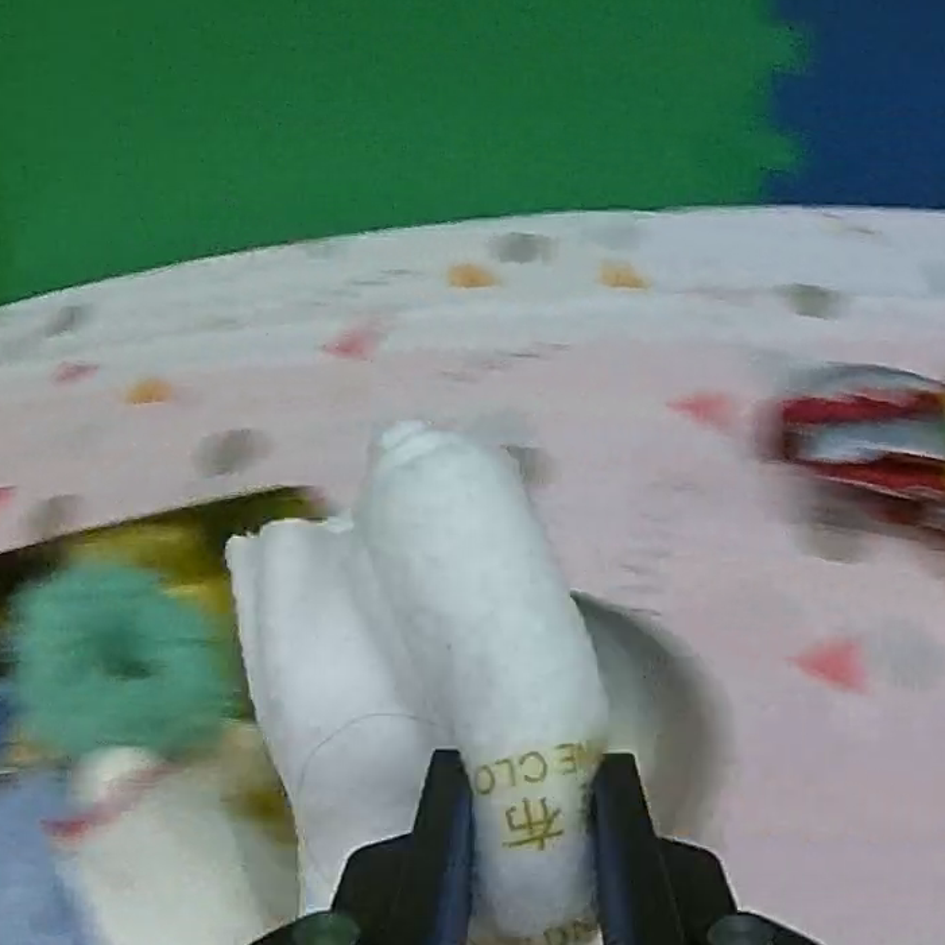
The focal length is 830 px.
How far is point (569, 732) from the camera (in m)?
0.117
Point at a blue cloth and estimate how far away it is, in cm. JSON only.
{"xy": [0, 883], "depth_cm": 20.8}
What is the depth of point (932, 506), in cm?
30.0
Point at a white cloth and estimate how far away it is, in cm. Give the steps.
Pixel: (479, 610)
Endpoints: (431, 706), (593, 650)
Apparent size = sqrt((593 - 431)^2 + (706 - 650)^2) = 171 px
Actual size ≈ 2.6 cm
Depth = focal length * actual size / apparent size = 830 * 2.6 / 171 = 12.6 cm
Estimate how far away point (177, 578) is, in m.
0.307
